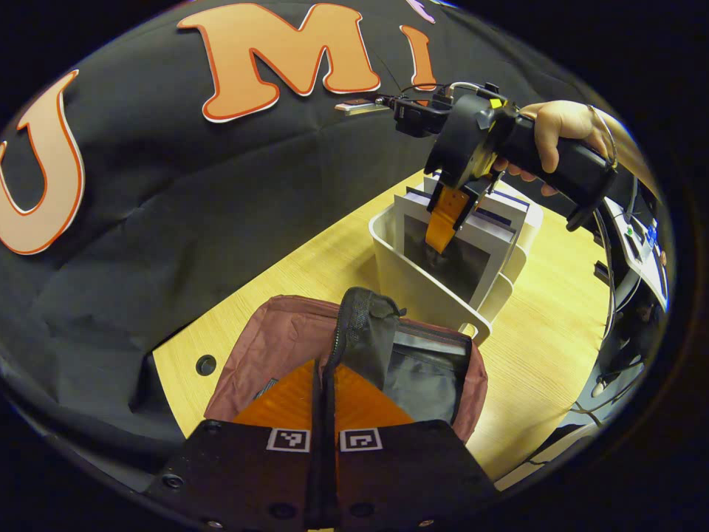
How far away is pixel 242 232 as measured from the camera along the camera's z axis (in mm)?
410

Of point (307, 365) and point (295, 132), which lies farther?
point (295, 132)

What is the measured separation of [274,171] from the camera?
14.48 inches

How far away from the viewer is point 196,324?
0.448 metres

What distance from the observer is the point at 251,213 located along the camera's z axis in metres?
0.396

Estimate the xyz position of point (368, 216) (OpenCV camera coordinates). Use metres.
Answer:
(0.042, -0.151, 0.631)

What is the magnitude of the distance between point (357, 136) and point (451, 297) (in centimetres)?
40.6

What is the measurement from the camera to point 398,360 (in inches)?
12.40

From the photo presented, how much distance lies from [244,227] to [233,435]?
0.420m

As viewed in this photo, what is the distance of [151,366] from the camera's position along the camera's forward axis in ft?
1.205

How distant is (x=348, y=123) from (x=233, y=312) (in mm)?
526

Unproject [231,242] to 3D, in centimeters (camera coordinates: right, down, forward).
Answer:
(-23.3, -5.2, 40.5)

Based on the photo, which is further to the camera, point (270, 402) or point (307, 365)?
point (307, 365)

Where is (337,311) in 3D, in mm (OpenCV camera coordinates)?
(-25, 77, 345)

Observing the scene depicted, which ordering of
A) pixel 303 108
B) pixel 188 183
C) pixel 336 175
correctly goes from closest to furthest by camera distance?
pixel 188 183 < pixel 303 108 < pixel 336 175

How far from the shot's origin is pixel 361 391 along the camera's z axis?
0.103 metres

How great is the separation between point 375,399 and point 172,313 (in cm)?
49.2

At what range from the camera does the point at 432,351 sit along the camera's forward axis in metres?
0.313

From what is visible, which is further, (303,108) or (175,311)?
(175,311)

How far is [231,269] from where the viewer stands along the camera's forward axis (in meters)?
0.451

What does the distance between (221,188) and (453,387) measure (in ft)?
1.657

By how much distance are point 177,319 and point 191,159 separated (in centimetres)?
39.2

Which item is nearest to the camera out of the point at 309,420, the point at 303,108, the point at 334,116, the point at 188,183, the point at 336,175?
the point at 309,420
